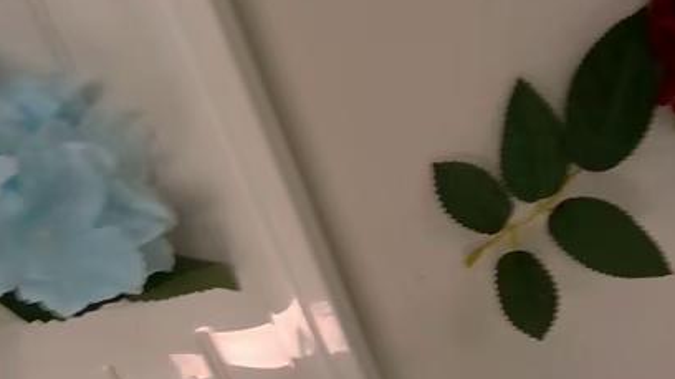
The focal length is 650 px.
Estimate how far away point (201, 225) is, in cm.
30.1
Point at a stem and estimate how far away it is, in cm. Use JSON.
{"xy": [513, 229], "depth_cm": 31.8}
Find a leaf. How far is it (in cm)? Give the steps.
Position in the image: (593, 232)
Edge pixels: (557, 207), (661, 276)
Apparent size = sqrt((661 - 557)^2 + (276 - 207)^2) = 125 px
Actual size ≈ 5.6 cm
Depth = focal length * actual size / apparent size = 650 * 5.6 / 125 = 29.1 cm
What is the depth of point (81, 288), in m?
0.219
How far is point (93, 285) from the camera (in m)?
0.223
